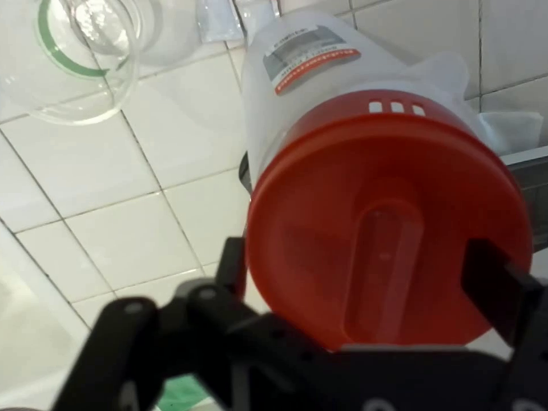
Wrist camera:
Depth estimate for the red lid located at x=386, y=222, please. 14.5 cm
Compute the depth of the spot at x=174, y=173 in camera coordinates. 42.8 cm
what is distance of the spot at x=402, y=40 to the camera 37.7 cm
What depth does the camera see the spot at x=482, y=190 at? 14.6 cm
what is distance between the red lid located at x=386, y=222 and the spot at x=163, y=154 31.4 cm
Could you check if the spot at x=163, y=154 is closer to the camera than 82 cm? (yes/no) yes
